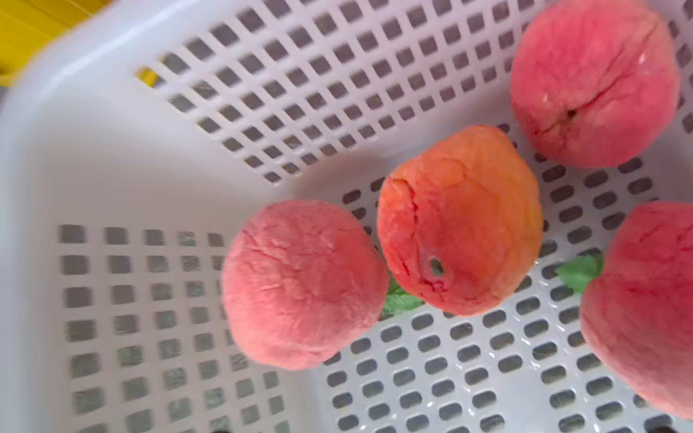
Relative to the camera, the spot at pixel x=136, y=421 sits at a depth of 169 millimeters.
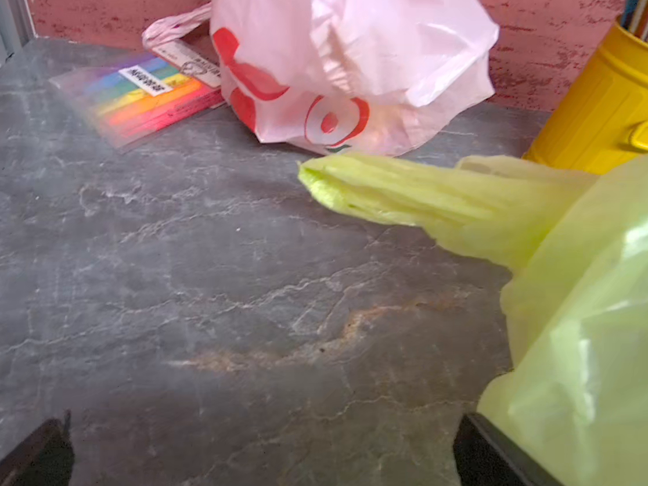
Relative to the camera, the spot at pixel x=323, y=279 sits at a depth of 243 millimeters.
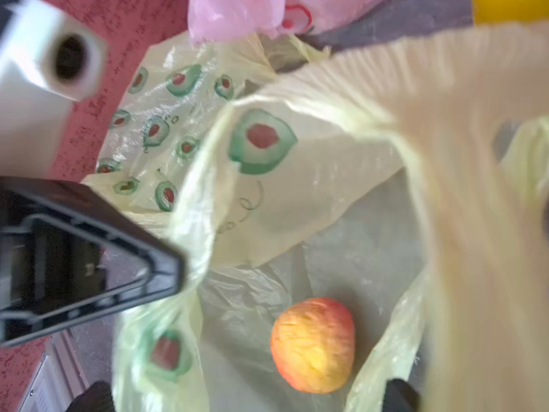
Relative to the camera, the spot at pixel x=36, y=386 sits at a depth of 595 millimeters.
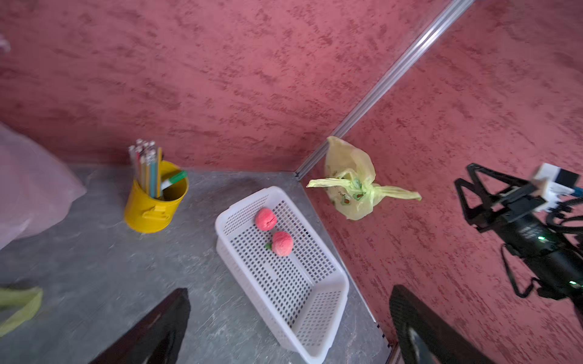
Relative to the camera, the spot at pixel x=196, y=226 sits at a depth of 511 millimeters.
